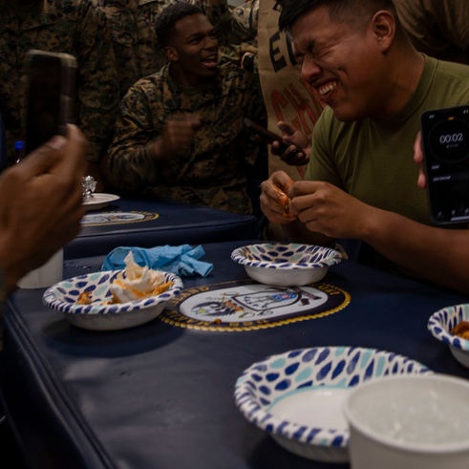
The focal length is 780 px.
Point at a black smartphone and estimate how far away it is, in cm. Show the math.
Pixel: (455, 166)
Opposite edges: (447, 108), (462, 223)
Span in pixels = √((462 - 447)² + (223 - 108)²) = 116 px
True span ≈ 13.9 cm
Depth = focal length · true span / span in pixels = 780 · 13.9 / 116 = 93.5 cm
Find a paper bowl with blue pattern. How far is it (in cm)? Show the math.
Pixel: (313, 394)
Opposite edges: (246, 417), (418, 362)
Span in pixels = √((418 - 246)² + (417 - 362)²) = 181 px
True span ≈ 16.6 cm
Depth = focal length · true span / span in pixels = 780 · 16.6 / 181 = 71.5 cm
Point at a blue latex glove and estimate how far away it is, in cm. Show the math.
Pixel: (162, 259)
Opposite edges: (106, 257), (212, 264)
Span in pixels = √((212 - 106)² + (264 - 257)²) = 106 px
True span ≈ 15.8 cm
Depth = focal length · true span / span in pixels = 780 · 15.8 / 106 = 116.3 cm
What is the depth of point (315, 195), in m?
1.09
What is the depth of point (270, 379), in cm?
72.6
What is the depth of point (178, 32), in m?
2.20
